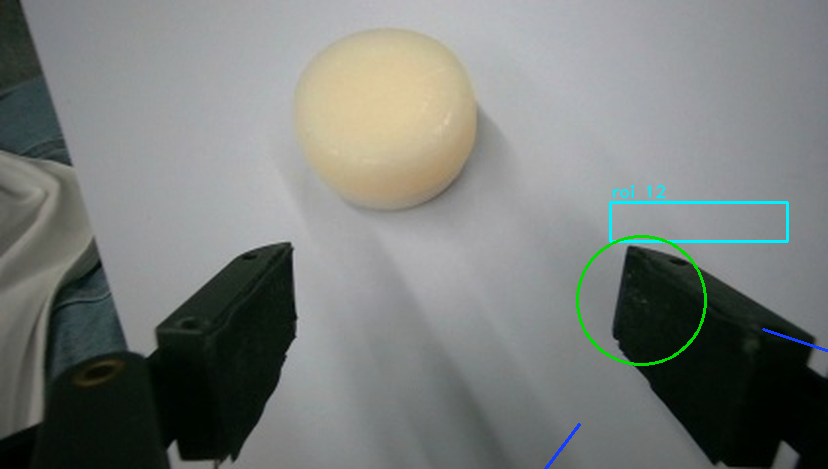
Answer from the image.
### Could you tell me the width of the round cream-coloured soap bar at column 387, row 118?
2.5 in.

